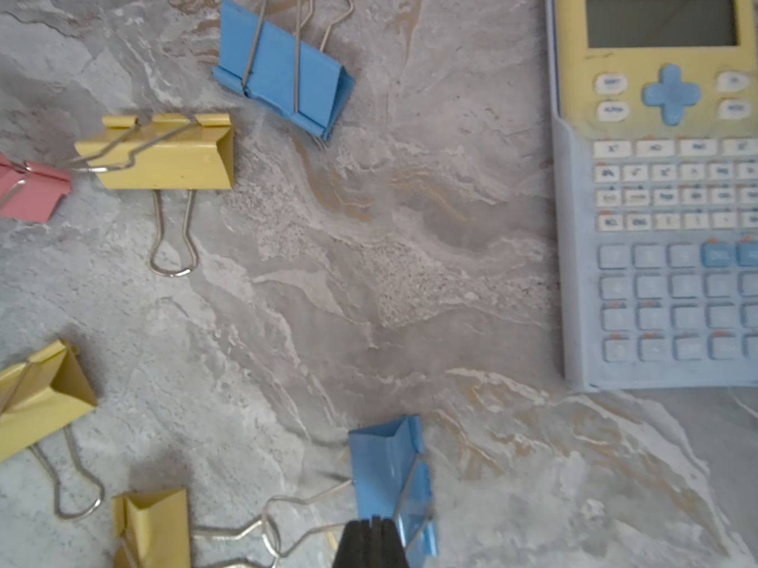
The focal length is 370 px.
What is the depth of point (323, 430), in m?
0.150
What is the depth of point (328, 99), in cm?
14.5
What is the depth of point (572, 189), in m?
0.143
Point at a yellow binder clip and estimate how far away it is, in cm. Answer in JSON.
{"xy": [172, 154], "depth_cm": 14.3}
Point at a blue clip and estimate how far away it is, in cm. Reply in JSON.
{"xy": [392, 475], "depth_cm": 12.8}
